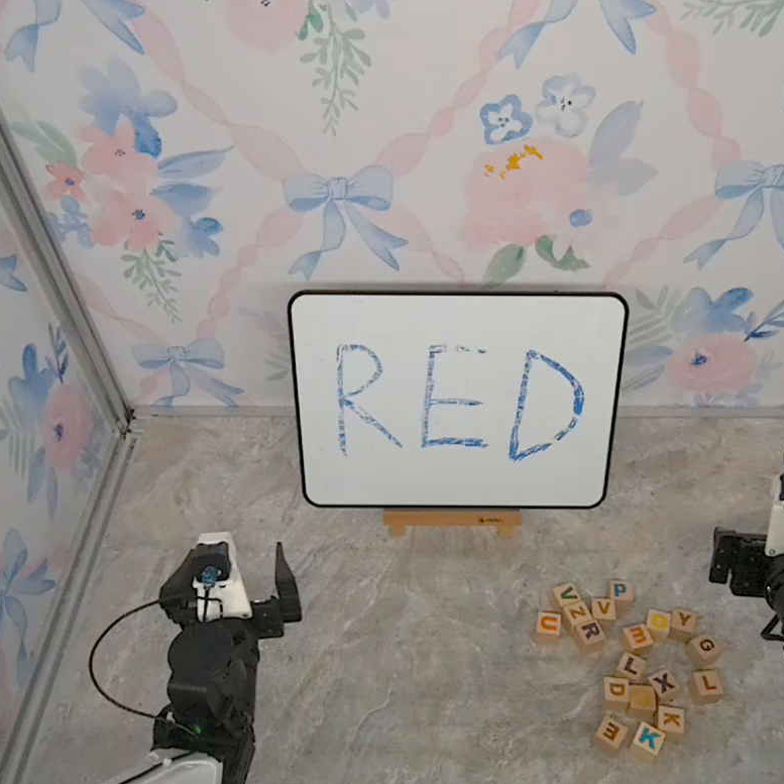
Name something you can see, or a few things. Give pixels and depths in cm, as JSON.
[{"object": "wooden block letter E", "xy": [611, 733], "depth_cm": 87.5}, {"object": "wooden whiteboard easel stand", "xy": [506, 521], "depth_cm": 104.1}, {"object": "wooden block letter L", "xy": [707, 685], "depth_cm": 91.2}, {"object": "wooden block letter K teal", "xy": [646, 742], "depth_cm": 86.5}, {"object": "wooden block letter G", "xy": [706, 649], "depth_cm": 94.2}, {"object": "whiteboard with blue RED", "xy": [404, 400], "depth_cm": 98.4}]
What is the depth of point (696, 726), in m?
0.910
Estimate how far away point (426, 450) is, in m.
1.014
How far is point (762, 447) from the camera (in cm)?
120.0
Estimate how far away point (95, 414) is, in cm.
121.4
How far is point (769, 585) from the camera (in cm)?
79.6
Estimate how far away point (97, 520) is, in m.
1.138
